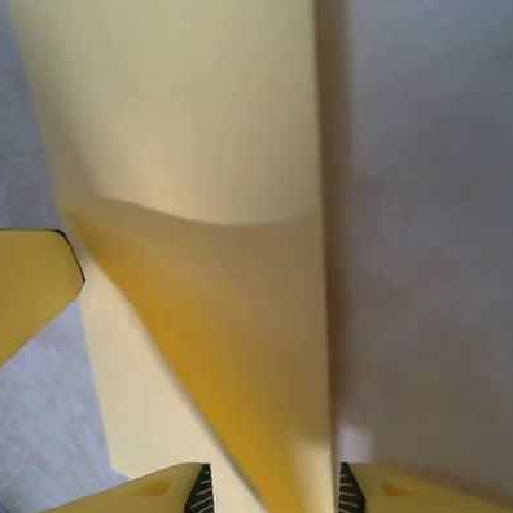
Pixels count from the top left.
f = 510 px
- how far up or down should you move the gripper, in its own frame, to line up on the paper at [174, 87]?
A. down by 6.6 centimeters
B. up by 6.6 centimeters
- B
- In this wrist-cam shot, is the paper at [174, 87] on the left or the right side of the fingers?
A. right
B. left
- B
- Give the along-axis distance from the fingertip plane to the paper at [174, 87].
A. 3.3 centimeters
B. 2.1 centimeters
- A
